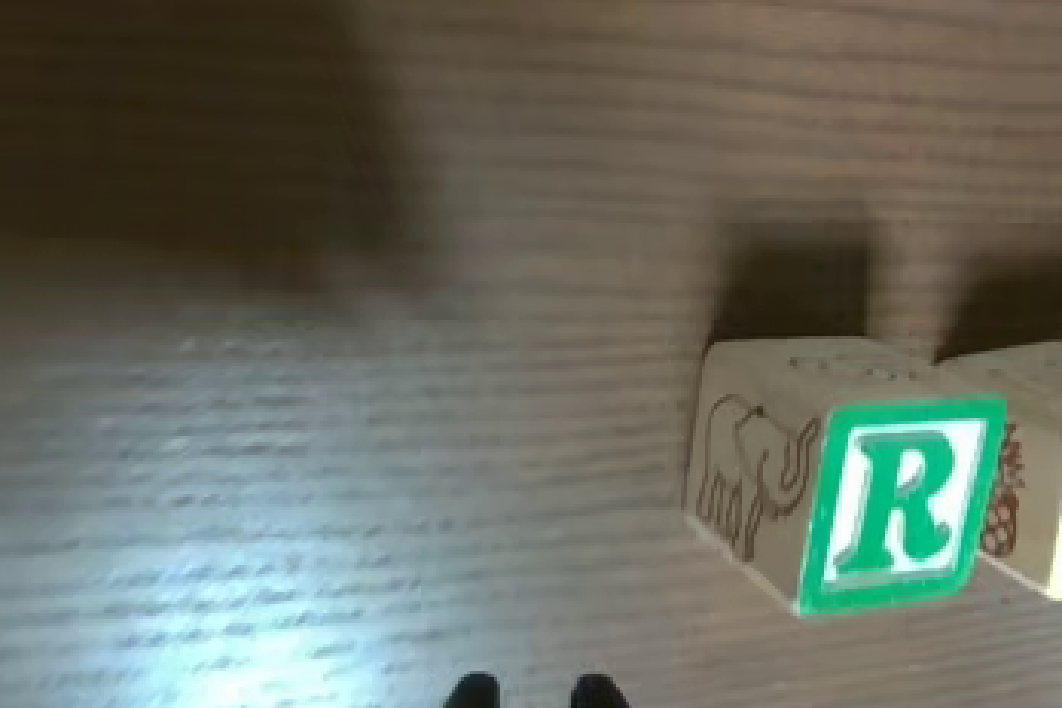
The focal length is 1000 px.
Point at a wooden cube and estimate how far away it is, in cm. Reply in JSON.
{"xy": [846, 444], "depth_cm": 12.4}
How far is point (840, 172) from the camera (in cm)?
14.7
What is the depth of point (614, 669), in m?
0.16
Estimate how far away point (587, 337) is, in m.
0.14
